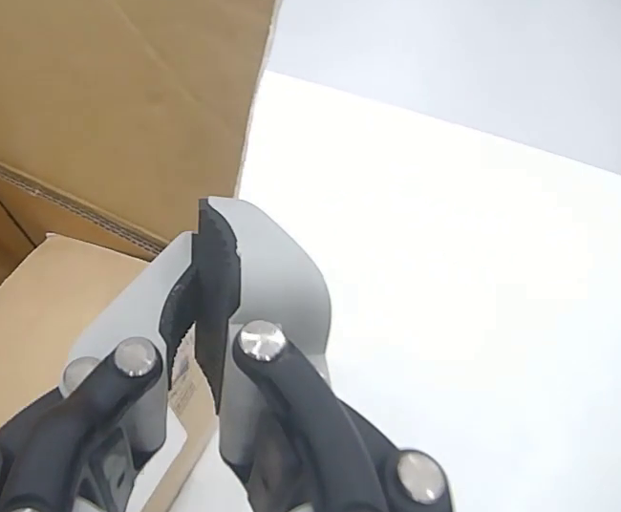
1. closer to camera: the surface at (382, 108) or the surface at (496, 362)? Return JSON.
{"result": "surface at (496, 362)"}
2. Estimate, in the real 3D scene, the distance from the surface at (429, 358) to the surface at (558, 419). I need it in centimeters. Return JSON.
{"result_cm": 8.5}
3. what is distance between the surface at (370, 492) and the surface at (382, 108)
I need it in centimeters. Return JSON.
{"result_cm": 43.7}
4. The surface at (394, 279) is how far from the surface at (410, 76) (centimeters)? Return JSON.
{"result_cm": 122.5}
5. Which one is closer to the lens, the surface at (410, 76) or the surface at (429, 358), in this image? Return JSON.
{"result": "surface at (429, 358)"}
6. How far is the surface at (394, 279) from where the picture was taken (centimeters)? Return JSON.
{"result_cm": 37.1}
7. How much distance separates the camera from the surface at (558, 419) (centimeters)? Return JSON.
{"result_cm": 32.8}
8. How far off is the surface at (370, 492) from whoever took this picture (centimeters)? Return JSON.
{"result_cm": 6.6}
